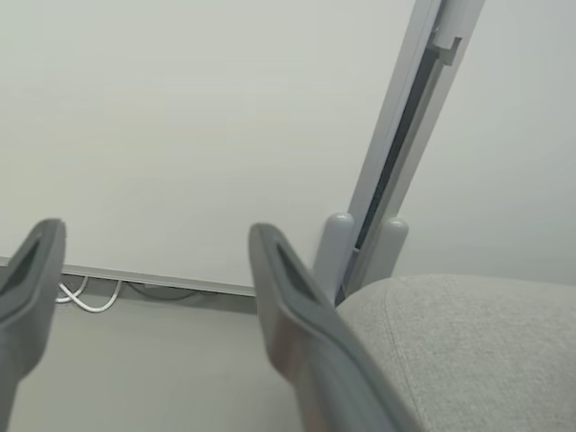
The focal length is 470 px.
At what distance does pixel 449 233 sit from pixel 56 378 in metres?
0.61

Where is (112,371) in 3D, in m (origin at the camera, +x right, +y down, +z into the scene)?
(-0.258, 0.235, 0.660)

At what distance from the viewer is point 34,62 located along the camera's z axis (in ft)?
1.76

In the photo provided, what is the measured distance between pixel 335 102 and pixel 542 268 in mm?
427

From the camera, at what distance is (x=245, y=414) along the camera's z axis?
0.67 metres

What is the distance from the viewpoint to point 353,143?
665mm

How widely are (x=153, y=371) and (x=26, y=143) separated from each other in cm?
38.8

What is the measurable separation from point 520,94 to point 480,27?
105 mm

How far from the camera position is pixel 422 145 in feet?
2.22

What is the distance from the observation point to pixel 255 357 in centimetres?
75.9

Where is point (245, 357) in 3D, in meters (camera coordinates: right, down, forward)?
(-0.067, 0.227, 0.756)

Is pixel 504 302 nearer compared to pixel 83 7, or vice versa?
pixel 504 302

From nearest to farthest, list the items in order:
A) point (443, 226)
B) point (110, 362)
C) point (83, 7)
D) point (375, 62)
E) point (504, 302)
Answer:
point (504, 302) < point (83, 7) < point (375, 62) < point (110, 362) < point (443, 226)

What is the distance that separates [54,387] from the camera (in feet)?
2.00

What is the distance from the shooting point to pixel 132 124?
0.60m

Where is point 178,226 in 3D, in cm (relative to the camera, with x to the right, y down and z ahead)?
(-16.6, 1.7, 70.0)

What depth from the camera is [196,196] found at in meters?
0.68

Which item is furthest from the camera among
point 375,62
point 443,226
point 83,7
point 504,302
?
point 443,226

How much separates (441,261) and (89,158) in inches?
21.80

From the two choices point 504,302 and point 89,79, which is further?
point 89,79

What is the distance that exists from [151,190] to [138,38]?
21.6 cm

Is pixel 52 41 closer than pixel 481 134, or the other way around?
pixel 52 41

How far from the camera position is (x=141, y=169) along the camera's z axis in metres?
0.64
